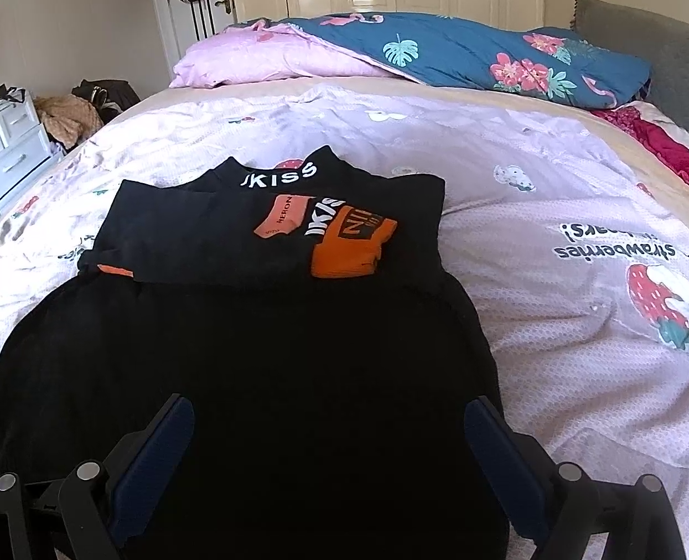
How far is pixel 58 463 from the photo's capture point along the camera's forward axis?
141 millimetres

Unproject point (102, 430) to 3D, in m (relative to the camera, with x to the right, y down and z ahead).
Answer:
(-0.157, 0.095, 0.163)

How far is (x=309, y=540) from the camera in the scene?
123 mm

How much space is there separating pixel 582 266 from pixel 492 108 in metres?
0.488

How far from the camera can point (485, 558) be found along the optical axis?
0.354ft

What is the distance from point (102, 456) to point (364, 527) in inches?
6.41

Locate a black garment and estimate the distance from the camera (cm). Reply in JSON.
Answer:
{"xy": [249, 358], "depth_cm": 20.2}

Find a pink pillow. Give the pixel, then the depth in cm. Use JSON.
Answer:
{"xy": [249, 59], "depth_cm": 100.5}

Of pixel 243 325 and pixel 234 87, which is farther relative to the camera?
pixel 234 87

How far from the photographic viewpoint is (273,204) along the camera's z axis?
334 mm

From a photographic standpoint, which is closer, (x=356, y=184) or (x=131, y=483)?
(x=131, y=483)

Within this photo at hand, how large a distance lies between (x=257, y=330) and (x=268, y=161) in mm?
313

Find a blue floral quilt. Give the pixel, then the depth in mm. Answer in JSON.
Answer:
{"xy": [471, 53], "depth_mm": 797}

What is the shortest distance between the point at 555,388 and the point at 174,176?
0.525 meters

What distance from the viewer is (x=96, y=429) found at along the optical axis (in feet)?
0.534

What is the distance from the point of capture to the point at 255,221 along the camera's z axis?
1.046ft

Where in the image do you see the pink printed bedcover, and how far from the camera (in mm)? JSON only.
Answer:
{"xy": [581, 302], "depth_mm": 235}

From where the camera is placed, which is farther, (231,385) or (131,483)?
(231,385)

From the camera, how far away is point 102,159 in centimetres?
56.6

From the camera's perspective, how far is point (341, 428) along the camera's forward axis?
0.534ft

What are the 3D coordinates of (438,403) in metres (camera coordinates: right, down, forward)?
(0.050, 0.064, 0.166)
